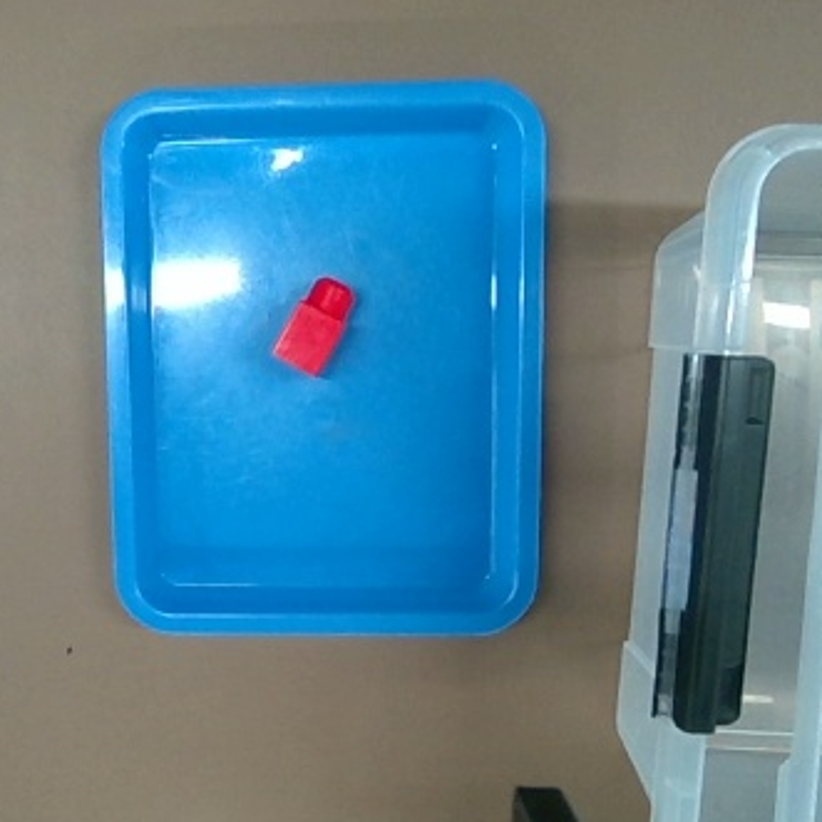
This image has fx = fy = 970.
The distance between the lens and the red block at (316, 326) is 580 millimetres.
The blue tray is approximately 266 millimetres in width.
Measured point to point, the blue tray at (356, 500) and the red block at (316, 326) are 117 millimetres apart.
